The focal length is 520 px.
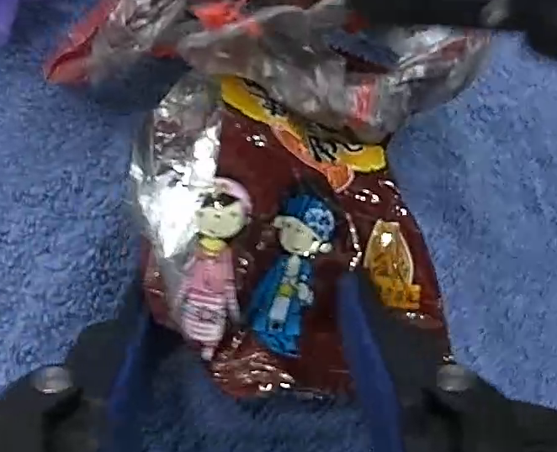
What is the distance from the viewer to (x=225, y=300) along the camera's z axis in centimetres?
10.8

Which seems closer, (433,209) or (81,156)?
(81,156)

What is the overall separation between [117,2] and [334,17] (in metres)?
0.056

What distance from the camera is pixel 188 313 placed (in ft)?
0.351

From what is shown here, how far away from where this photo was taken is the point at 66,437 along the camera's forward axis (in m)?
0.069

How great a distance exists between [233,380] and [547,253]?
15.0 centimetres

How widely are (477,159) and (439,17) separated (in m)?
0.117

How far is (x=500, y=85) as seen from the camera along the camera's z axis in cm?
23.5

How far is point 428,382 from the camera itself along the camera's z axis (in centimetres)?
8.3

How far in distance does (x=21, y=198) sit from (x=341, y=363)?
0.093 m

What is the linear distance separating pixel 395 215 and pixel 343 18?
55 millimetres

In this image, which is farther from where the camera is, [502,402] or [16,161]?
[16,161]

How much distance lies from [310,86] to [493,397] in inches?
3.53

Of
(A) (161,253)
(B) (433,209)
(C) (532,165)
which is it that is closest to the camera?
(A) (161,253)

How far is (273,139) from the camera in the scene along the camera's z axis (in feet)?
0.407

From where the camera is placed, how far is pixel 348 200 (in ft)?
0.434

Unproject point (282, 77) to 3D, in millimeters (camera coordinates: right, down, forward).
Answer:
(1, -38, 128)

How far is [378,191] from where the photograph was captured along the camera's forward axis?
0.140m

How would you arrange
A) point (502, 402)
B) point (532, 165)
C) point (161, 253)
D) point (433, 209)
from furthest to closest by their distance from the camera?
point (532, 165) > point (433, 209) > point (161, 253) > point (502, 402)

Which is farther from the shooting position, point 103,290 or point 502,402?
point 103,290

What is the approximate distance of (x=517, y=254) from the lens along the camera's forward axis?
19.0 centimetres

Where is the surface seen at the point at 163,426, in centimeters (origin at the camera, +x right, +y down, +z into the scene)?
(-2.7, 5.0, 11.9)

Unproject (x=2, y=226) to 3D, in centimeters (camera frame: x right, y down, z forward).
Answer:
(-7.2, 0.2, 12.2)
